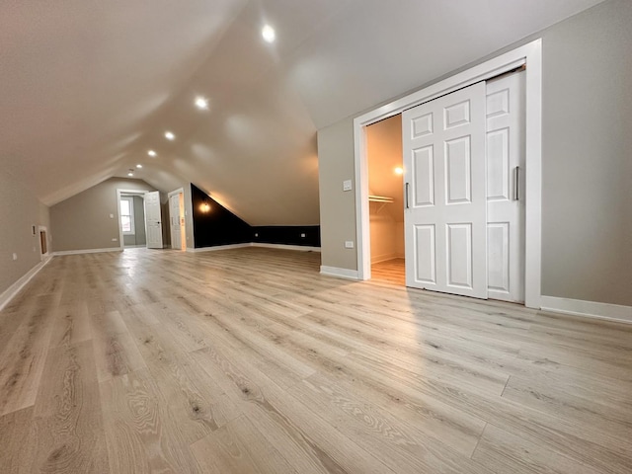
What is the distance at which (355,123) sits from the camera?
3156 mm

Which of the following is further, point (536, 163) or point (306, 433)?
point (536, 163)

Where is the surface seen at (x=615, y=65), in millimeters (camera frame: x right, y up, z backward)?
(1951, 1116, -1672)

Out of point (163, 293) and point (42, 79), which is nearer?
point (42, 79)

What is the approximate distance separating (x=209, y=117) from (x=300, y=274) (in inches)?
124

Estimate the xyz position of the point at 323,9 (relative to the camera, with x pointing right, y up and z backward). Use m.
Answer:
(0.07, 2.00, -2.26)

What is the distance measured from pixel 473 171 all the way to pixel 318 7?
6.53ft

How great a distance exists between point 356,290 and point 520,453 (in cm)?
202

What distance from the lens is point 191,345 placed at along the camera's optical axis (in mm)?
1604

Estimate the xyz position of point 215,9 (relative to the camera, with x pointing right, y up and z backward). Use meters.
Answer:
(-0.89, 2.02, -2.28)

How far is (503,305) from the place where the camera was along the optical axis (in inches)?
84.1

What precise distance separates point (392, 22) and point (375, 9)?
172mm

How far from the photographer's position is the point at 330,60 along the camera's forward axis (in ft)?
8.91

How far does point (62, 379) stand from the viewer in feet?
4.14

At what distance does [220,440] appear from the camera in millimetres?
865

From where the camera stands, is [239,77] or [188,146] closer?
[239,77]

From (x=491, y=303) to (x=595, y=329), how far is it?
64 cm

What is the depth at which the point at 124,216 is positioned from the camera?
10.8 metres

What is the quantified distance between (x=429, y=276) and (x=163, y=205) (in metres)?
9.95

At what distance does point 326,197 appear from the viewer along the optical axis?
3.65 metres

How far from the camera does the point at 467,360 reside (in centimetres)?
133

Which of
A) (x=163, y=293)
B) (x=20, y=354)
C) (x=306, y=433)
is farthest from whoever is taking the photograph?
(x=163, y=293)

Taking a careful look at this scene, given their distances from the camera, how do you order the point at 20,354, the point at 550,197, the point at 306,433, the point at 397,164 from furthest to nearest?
the point at 397,164 > the point at 550,197 > the point at 20,354 > the point at 306,433
